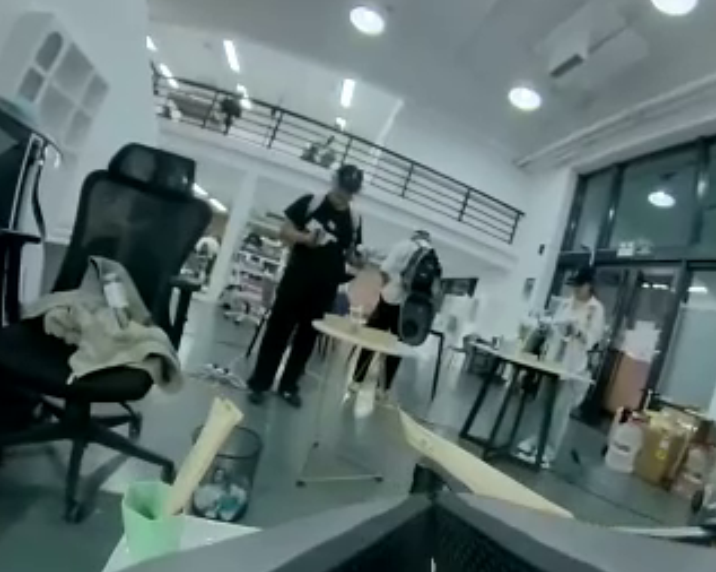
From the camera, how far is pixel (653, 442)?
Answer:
85.1in
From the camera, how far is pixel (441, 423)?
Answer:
107.8in
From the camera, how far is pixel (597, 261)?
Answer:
186.6in
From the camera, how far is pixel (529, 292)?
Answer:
234.8in
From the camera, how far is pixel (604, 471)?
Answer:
87.6in
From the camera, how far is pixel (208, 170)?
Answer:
243.1in
